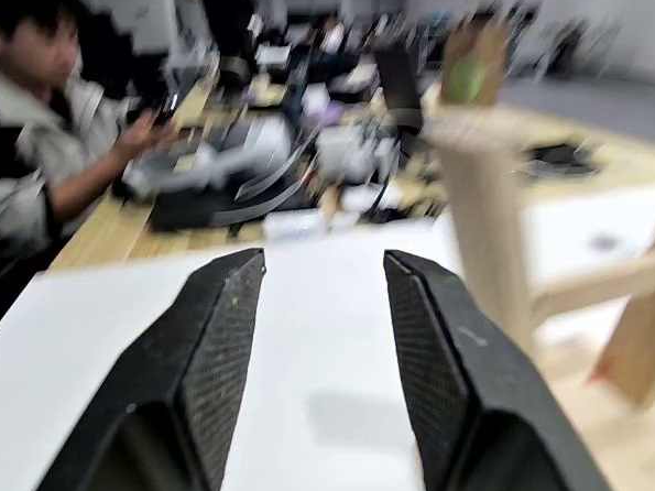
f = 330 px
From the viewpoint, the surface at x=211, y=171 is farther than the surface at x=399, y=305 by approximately fifty-one centimetres.
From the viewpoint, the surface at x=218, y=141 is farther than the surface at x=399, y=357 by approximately fifty-seven centimetres.
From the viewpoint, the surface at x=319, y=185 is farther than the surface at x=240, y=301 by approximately fifty-five centimetres.
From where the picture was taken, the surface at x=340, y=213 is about fifty-eight centimetres away.
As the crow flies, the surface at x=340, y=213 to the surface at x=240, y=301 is fifty-one centimetres.
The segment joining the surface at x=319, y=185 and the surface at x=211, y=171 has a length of nineteen centimetres.
